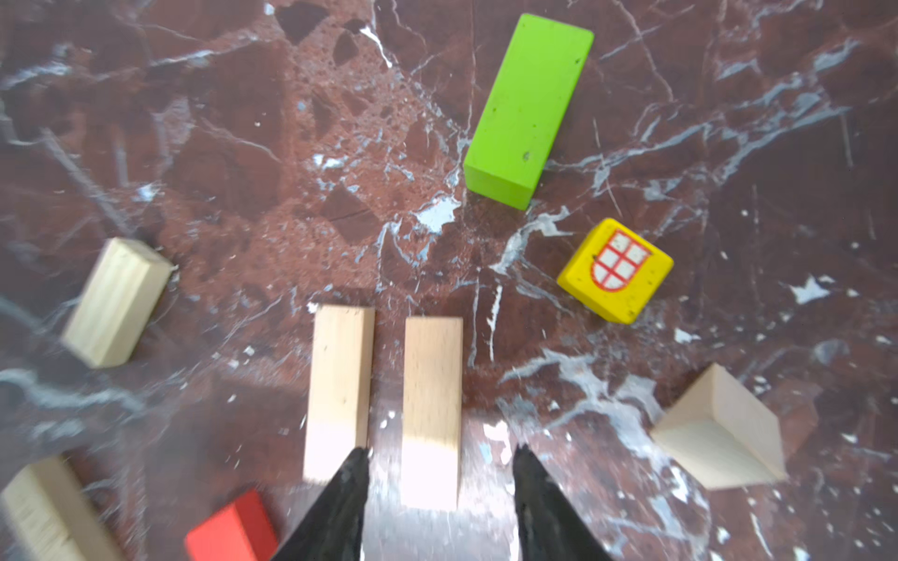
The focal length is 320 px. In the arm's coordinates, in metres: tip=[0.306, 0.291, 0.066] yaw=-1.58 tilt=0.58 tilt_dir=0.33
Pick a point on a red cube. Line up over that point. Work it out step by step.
Red cube: pixel (235, 536)
Going straight down, the gripper lands at: (454, 416)
Error right in the image ~ -0.103 m
Error up in the image ~ -0.056 m
Image right, in the arm's axes = (cos(yaw), sin(yaw)) = (cos(-1.58), sin(-1.58)) = (-0.009, -1.000)
Image up, in the arm's axes = (-sin(yaw), cos(yaw)) = (1.000, -0.009)
Move = error right * image right + error up * image up = -0.103 * (-0.009, -1.000) + (-0.056) * (1.000, -0.009) = (-0.055, 0.104) m
New position = tip + move = (0.306, 0.291) + (-0.055, 0.104) = (0.251, 0.395) m
Length of the move = sqrt((-0.055)**2 + 0.104**2) = 0.118 m
Lined up before the move (within 0.02 m)? 0.118 >= 0.02, so no
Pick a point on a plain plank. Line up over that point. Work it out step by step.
Plain plank: pixel (431, 386)
Going straight down, the gripper lands at: (454, 416)
Error right in the image ~ -0.009 m
Error up in the image ~ 0.012 m
Image right, in the arm's axes = (cos(yaw), sin(yaw)) = (cos(-1.58), sin(-1.58)) = (-0.009, -1.000)
Image up, in the arm's axes = (-sin(yaw), cos(yaw)) = (1.000, -0.009)
Move = error right * image right + error up * image up = -0.009 * (-0.009, -1.000) + 0.012 * (1.000, -0.009) = (0.012, 0.009) m
New position = tip + move = (0.306, 0.291) + (0.012, 0.009) = (0.318, 0.300) m
Length of the move = sqrt(0.012**2 + 0.009**2) = 0.015 m
Lined up before the move (within 0.02 m)? 0.015 < 0.02, so yes
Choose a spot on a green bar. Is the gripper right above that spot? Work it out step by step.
Green bar: pixel (547, 51)
Going straight down, the gripper lands at: (454, 416)
Error right in the image ~ 0.041 m
Error up in the image ~ 0.136 m
Image right, in the arm's axes = (cos(yaw), sin(yaw)) = (cos(-1.58), sin(-1.58)) = (-0.009, -1.000)
Image up, in the arm's axes = (-sin(yaw), cos(yaw)) = (1.000, -0.009)
Move = error right * image right + error up * image up = 0.041 * (-0.009, -1.000) + 0.136 * (1.000, -0.009) = (0.136, -0.042) m
New position = tip + move = (0.306, 0.291) + (0.136, -0.042) = (0.442, 0.249) m
Length of the move = sqrt(0.136**2 + (-0.042)**2) = 0.142 m
Lined up (within 0.02 m)? 0.142 >= 0.02, so no
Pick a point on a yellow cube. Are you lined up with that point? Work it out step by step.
Yellow cube: pixel (612, 275)
Going straight down, the gripper lands at: (454, 416)
Error right in the image ~ 0.063 m
Error up in the image ~ 0.056 m
Image right, in the arm's axes = (cos(yaw), sin(yaw)) = (cos(-1.58), sin(-1.58)) = (-0.009, -1.000)
Image up, in the arm's axes = (-sin(yaw), cos(yaw)) = (1.000, -0.009)
Move = error right * image right + error up * image up = 0.063 * (-0.009, -1.000) + 0.056 * (1.000, -0.009) = (0.055, -0.064) m
New position = tip + move = (0.306, 0.291) + (0.055, -0.064) = (0.361, 0.227) m
Length of the move = sqrt(0.055**2 + (-0.064)**2) = 0.084 m
Lined up (within 0.02 m)? 0.084 >= 0.02, so no
